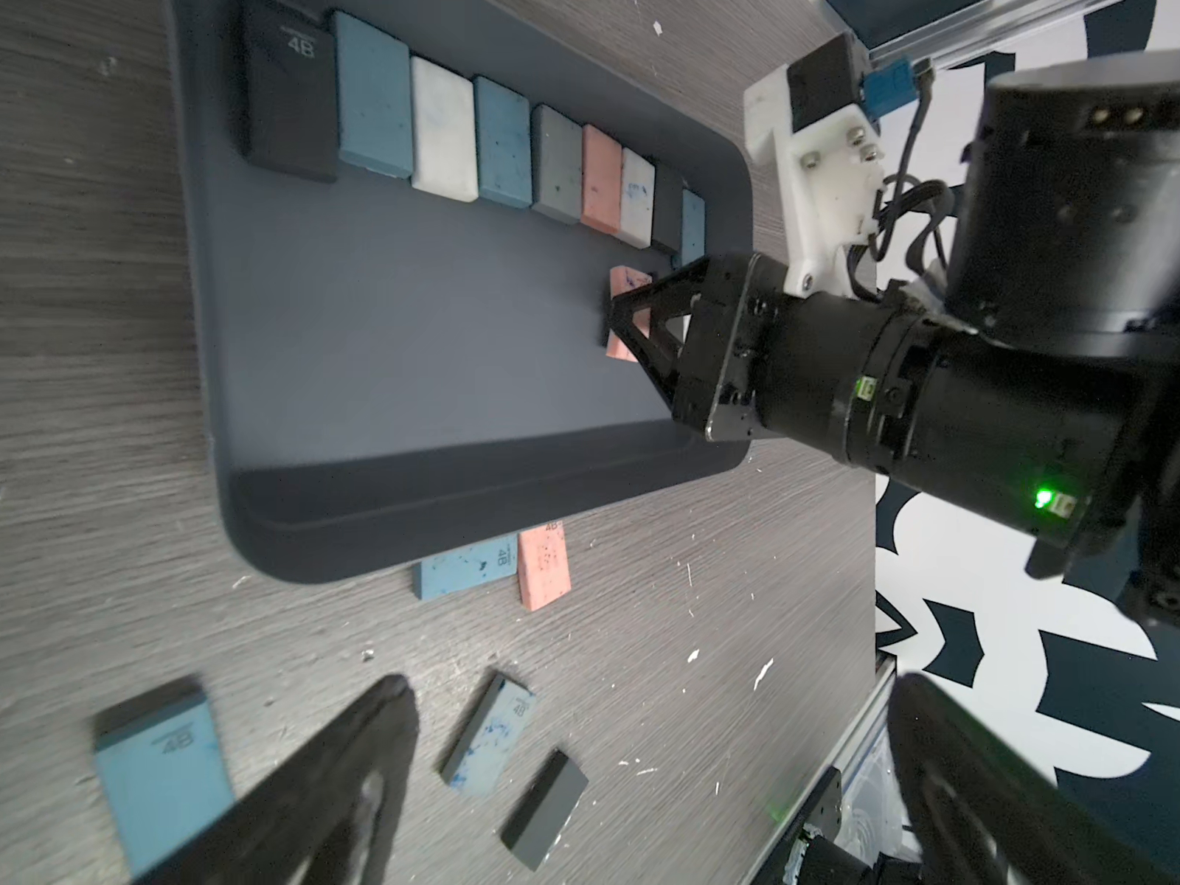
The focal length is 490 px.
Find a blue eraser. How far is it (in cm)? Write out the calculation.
Position in the image: (376, 105)
Endpoints: (339, 96), (410, 93)
Span in the image = √((410 − 339)² + (96 − 93)²) = 71 px
True span ≈ 2.5 cm
Distance from the camera = focal length × true span / span in the image = 490 × 2.5 / 71 = 17.3 cm
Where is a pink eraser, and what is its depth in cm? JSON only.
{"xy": [602, 158], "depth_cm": 25.9}
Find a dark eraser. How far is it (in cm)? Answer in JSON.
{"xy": [293, 99], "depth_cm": 16.1}
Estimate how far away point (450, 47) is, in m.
0.20
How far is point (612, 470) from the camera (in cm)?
27.3
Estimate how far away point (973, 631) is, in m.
0.63
